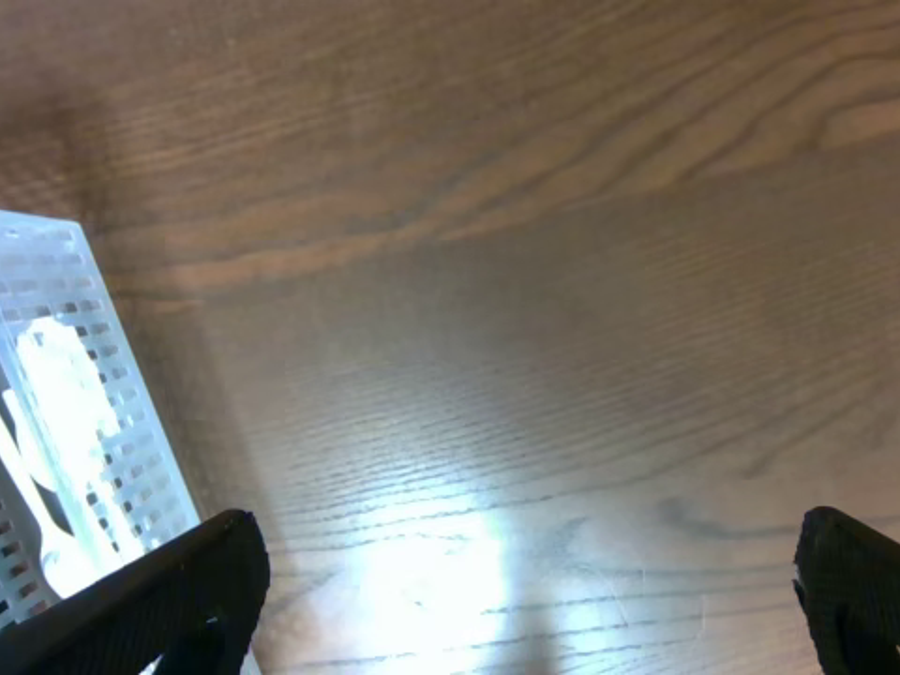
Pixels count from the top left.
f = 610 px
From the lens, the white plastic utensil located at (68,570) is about 14 inches away.
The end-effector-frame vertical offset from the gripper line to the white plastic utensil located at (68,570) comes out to 8 inches down.
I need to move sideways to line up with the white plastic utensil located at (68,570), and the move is 11 inches left.
